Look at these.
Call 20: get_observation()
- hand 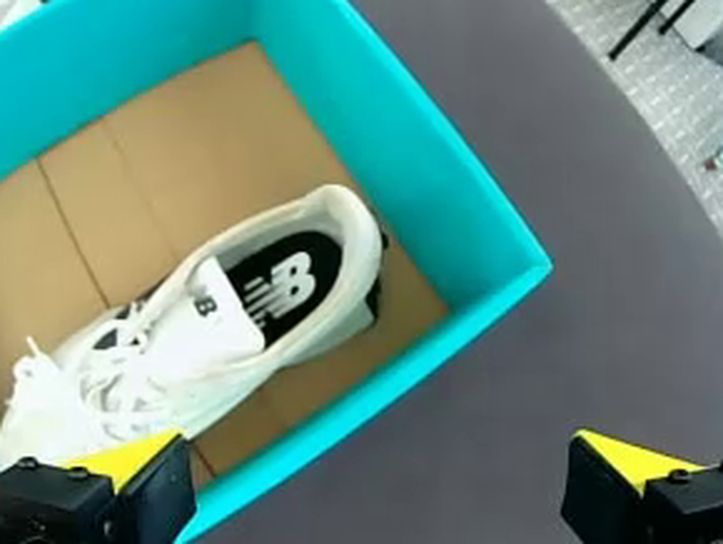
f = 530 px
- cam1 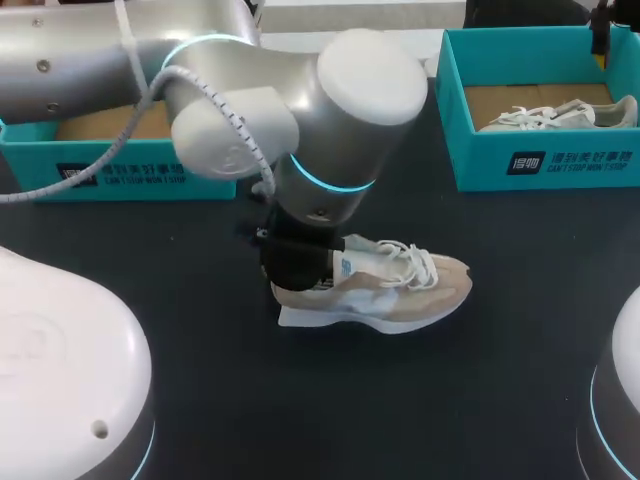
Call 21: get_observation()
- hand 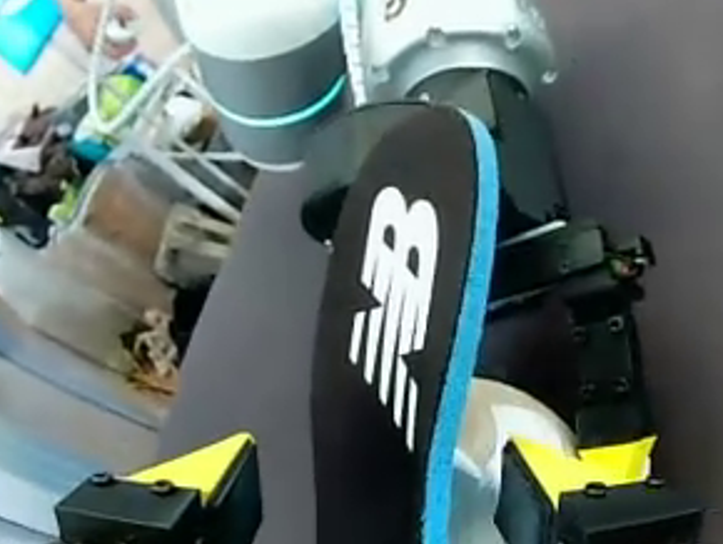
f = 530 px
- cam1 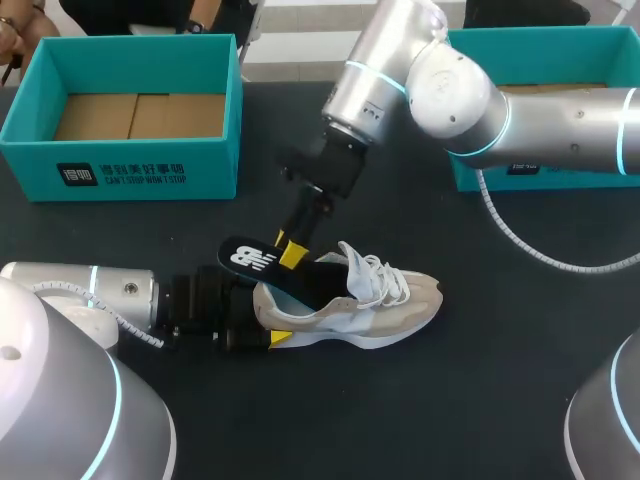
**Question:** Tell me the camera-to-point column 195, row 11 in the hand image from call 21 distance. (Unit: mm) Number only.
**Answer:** 268

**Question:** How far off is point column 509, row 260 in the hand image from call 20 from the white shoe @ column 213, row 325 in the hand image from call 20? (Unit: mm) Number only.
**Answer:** 163

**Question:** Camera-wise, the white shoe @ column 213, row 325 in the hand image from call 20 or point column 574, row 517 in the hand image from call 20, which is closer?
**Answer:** point column 574, row 517 in the hand image from call 20

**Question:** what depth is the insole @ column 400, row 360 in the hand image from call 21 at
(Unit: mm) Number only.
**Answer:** 113

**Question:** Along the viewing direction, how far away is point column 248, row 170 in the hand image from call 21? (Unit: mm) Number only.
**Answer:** 2211

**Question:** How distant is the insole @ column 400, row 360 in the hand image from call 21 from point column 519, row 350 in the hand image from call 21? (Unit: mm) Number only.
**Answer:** 168

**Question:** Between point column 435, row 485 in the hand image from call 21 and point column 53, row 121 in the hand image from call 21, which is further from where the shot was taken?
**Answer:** point column 53, row 121 in the hand image from call 21

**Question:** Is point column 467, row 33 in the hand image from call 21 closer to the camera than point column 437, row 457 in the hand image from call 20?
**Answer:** yes

